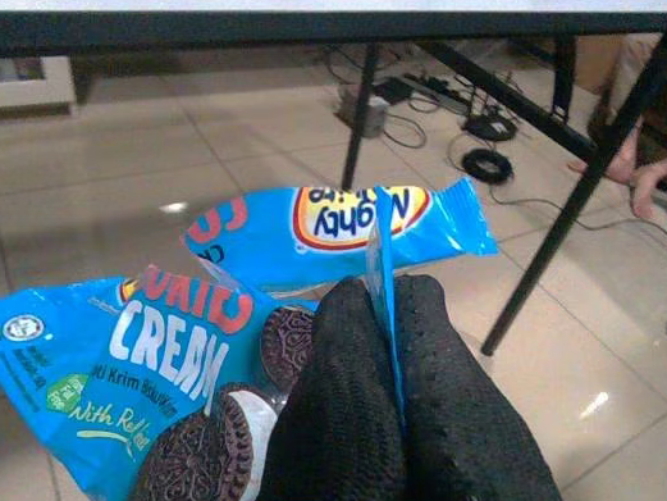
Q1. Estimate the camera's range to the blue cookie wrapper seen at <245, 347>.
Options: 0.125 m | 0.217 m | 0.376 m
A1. 0.125 m

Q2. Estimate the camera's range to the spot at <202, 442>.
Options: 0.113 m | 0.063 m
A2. 0.113 m

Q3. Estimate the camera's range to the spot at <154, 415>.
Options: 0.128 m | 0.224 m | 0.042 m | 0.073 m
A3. 0.128 m

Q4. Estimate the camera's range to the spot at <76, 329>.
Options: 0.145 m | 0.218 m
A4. 0.145 m

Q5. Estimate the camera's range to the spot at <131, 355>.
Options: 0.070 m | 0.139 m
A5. 0.139 m

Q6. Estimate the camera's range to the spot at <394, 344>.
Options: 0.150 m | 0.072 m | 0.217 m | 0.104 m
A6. 0.072 m

